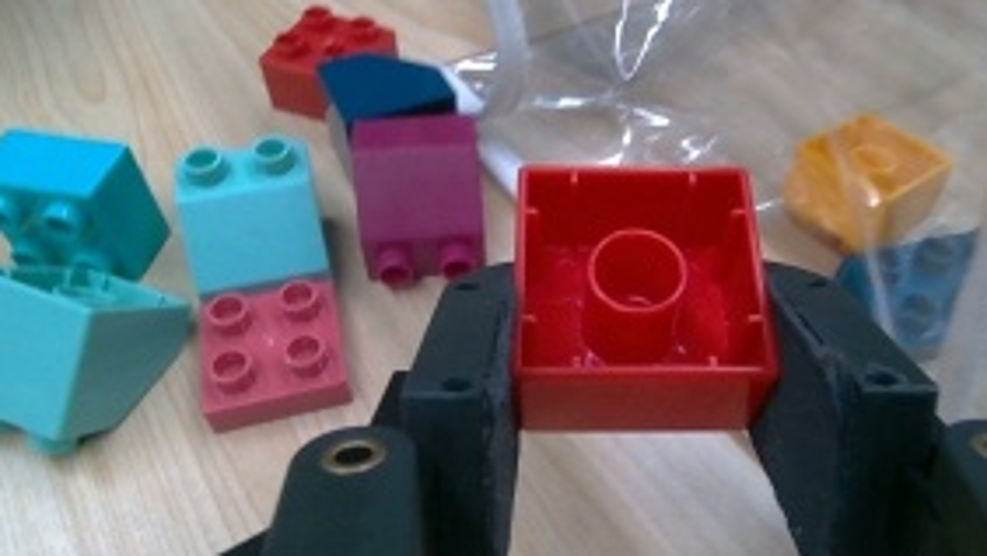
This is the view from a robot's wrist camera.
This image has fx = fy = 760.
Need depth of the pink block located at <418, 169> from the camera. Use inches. 8 in
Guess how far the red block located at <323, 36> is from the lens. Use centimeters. 24 cm
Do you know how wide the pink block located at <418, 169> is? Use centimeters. 3 cm
